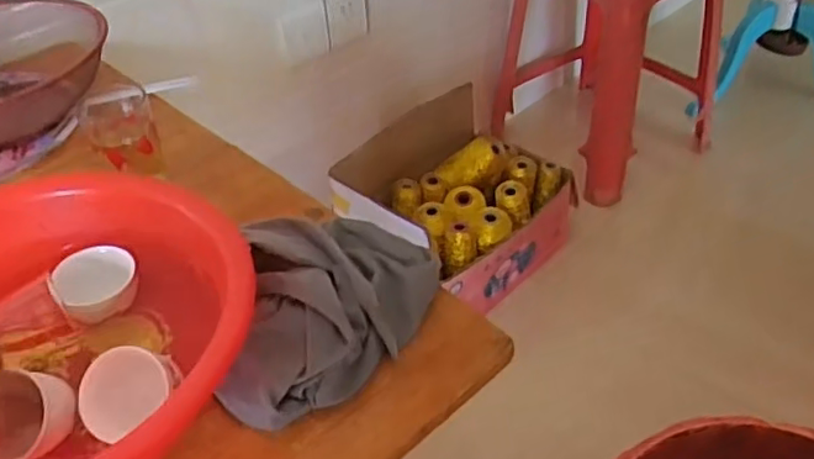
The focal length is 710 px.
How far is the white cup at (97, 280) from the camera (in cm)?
48.8
